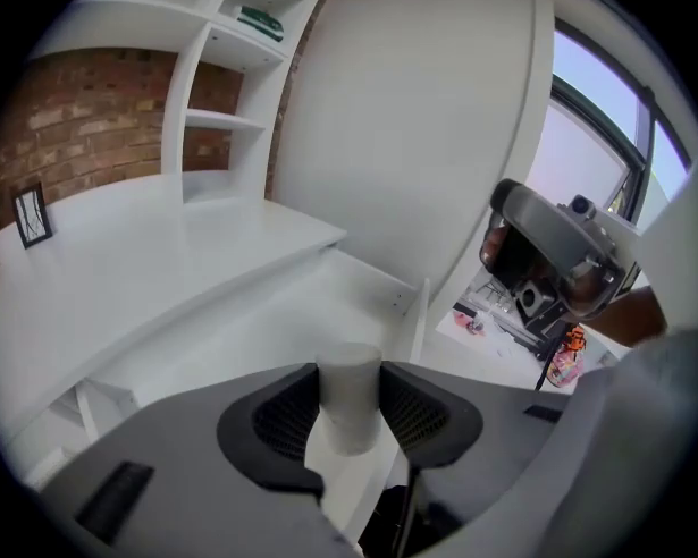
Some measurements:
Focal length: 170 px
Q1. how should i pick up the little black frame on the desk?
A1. gently, by its edges

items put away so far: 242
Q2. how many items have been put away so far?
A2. 242 items

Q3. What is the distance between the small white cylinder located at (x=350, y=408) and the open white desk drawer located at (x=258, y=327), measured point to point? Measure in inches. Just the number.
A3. 9.4

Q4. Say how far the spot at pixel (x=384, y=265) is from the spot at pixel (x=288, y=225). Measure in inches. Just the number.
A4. 20.4

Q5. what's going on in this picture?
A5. a gripper holds a white cylindrical object over an open white drawer, with a white desk, shelves and a brick wall behind it.

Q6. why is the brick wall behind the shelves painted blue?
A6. it isn't blue, the bricks are reddish brown.

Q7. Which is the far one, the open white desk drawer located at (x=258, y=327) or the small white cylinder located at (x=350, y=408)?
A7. open white desk drawer

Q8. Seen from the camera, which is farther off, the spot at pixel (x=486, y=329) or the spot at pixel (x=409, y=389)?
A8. spot at pixel (x=486, y=329)

